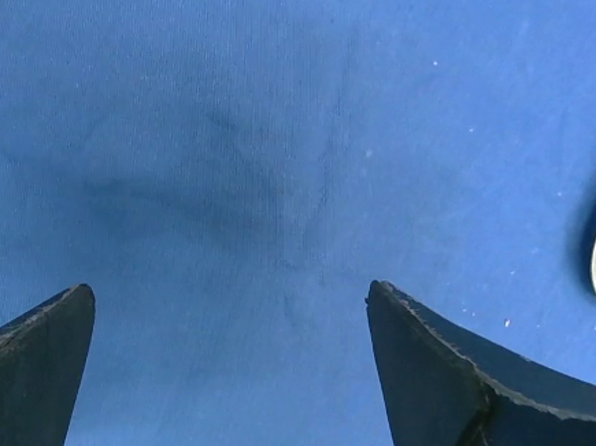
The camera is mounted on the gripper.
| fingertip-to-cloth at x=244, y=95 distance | 6.5 cm |
